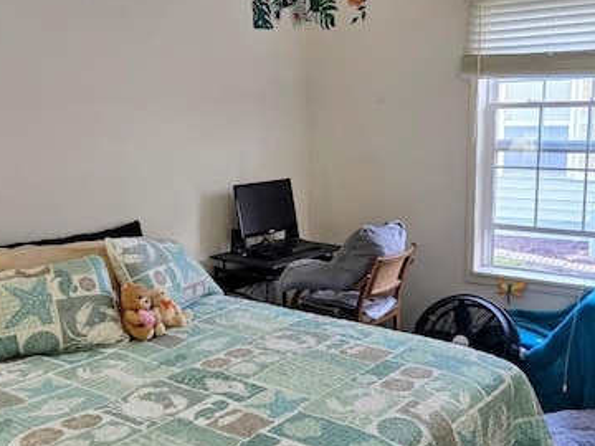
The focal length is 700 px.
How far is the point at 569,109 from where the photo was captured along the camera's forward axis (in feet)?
12.2

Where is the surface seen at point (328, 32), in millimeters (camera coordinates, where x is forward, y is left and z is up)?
(4502, -197, 1218)

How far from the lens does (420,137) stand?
419 cm

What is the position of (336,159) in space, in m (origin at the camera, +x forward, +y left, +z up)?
(4.58, -0.26, 0.41)

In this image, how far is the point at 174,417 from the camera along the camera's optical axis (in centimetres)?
210

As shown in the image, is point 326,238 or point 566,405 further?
point 326,238

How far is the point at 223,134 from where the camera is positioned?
409 centimetres

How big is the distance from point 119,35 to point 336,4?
1.53 m

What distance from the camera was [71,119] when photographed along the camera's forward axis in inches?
130

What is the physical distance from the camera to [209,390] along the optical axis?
7.52 ft

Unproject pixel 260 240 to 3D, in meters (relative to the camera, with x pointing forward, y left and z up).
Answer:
(4.27, 0.23, -0.11)

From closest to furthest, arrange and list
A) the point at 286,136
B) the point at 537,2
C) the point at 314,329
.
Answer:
the point at 314,329
the point at 537,2
the point at 286,136

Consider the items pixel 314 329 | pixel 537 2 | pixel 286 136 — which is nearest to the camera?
pixel 314 329

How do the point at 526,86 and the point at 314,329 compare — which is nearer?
the point at 314,329

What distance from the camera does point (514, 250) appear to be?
158 inches

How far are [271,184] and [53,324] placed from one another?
1.85 m

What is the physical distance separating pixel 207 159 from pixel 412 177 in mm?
1242

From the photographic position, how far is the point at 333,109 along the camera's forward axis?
4.55 metres

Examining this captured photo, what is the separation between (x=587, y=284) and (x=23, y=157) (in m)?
2.87

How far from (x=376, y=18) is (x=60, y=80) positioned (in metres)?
1.95

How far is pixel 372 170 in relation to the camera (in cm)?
442

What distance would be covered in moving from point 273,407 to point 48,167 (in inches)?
67.8

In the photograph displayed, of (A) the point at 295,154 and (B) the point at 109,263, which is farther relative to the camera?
(A) the point at 295,154
